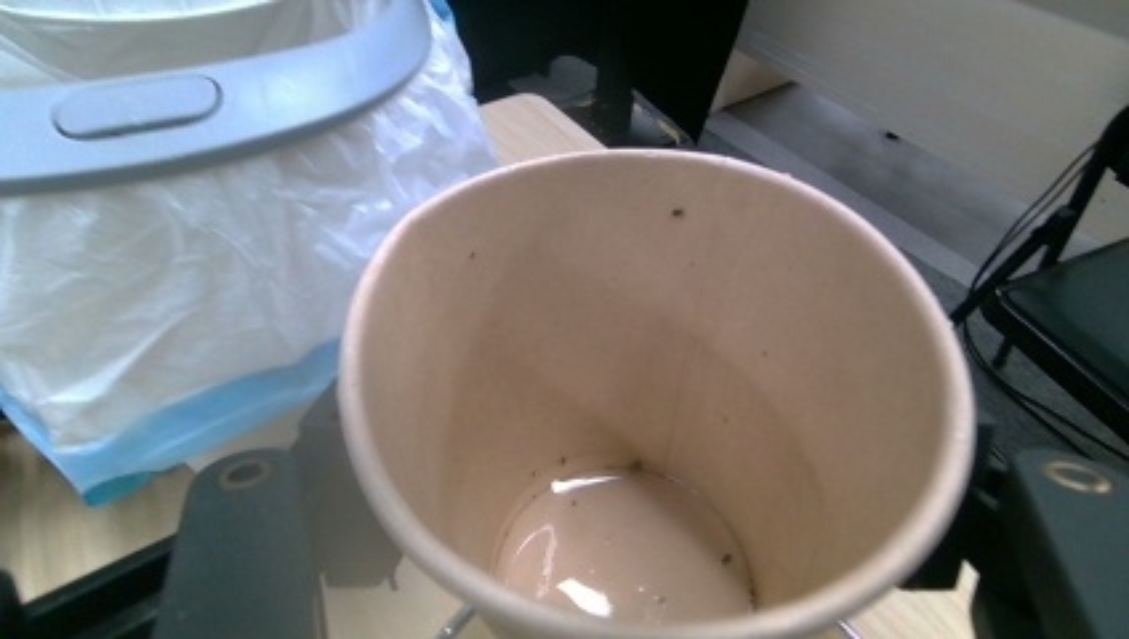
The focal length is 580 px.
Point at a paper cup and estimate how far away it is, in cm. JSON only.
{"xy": [653, 400], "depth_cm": 15.7}
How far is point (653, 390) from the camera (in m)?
0.154
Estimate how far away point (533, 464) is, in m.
0.161
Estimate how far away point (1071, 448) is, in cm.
111.9
